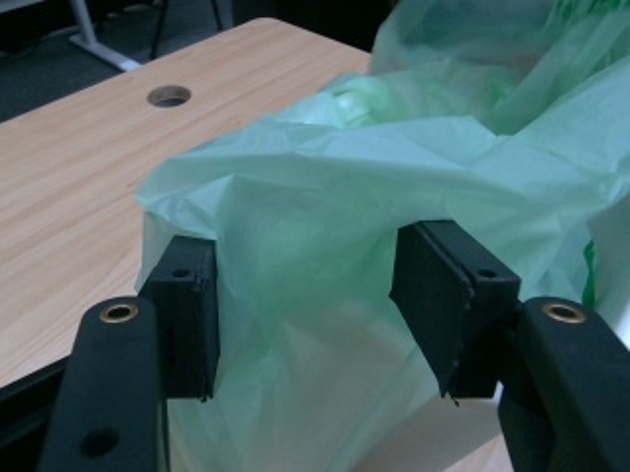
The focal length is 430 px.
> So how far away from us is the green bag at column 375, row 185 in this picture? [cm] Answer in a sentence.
Relative to the camera, the green bag at column 375, row 185 sits at a depth of 10.0cm.
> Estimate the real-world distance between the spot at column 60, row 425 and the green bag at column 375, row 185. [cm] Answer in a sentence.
The 3D distance between the spot at column 60, row 425 and the green bag at column 375, row 185 comes to 7.6cm.
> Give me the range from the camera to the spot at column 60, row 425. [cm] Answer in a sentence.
The photo places the spot at column 60, row 425 at a depth of 4.8cm.
